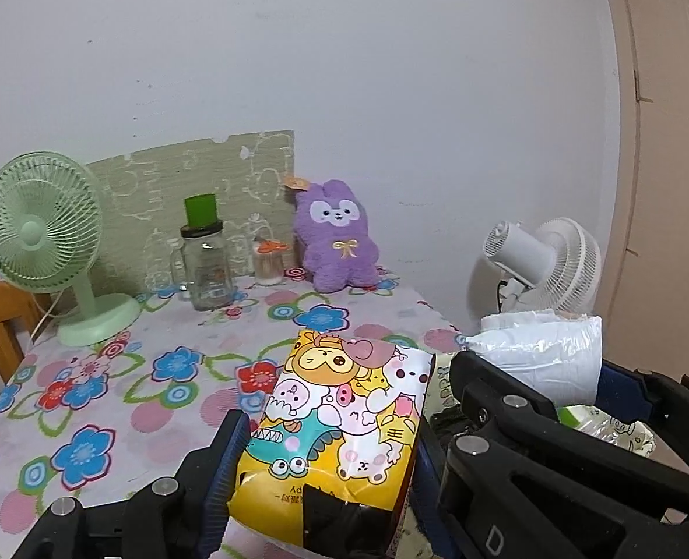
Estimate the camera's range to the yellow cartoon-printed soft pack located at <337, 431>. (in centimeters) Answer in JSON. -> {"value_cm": 9.9}
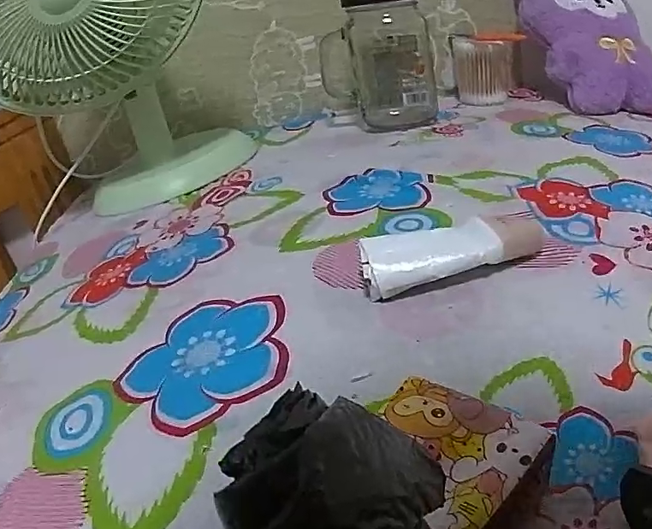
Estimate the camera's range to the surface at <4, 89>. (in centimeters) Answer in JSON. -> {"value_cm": 36.4}
